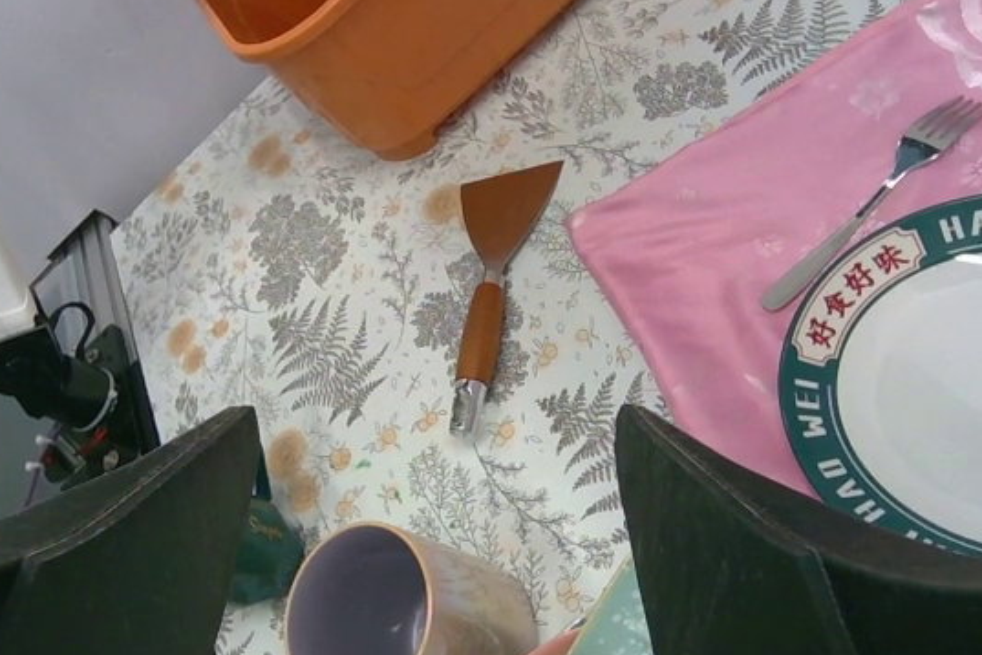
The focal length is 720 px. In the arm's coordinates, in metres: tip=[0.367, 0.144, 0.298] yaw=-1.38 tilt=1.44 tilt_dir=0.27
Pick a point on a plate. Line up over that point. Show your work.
Plate: at (902, 375)
Going straight down, the gripper lands at: (715, 621)
Error right in the picture ~ 0.111 m
Error up in the picture ~ 0.104 m
Picture right, in the arm's axes = (cos(yaw), sin(yaw)) = (cos(-1.38), sin(-1.38)) = (0.190, -0.982)
Picture up, in the arm's axes = (-sin(yaw), cos(yaw)) = (0.982, 0.190)
Move = error right * picture right + error up * picture up = 0.111 * (0.190, -0.982) + 0.104 * (0.982, 0.190) = (0.123, -0.089) m
Target = tip + move = (0.367, 0.144) + (0.123, -0.089) = (0.490, 0.055) m
Distance to move = sqrt(0.123**2 + (-0.089)**2) = 0.152 m
Lined up before the move (within 0.02 m)? 0.152 >= 0.02, so no
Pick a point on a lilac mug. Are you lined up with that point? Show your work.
Lilac mug: at (406, 628)
Going straight down, the gripper lands at: (715, 621)
Error right in the picture ~ -0.169 m
Error up in the picture ~ 0.006 m
Picture right, in the arm's axes = (cos(yaw), sin(yaw)) = (cos(-1.38), sin(-1.38)) = (0.190, -0.982)
Picture up, in the arm's axes = (-sin(yaw), cos(yaw)) = (0.982, 0.190)
Move = error right * picture right + error up * picture up = -0.169 * (0.190, -0.982) + 0.006 * (0.982, 0.190) = (-0.026, 0.167) m
Target = tip + move = (0.367, 0.144) + (-0.026, 0.167) = (0.341, 0.311) m
Distance to move = sqrt((-0.026)**2 + 0.167**2) = 0.169 m
Lined up (within 0.02 m)? 0.169 >= 0.02, so no
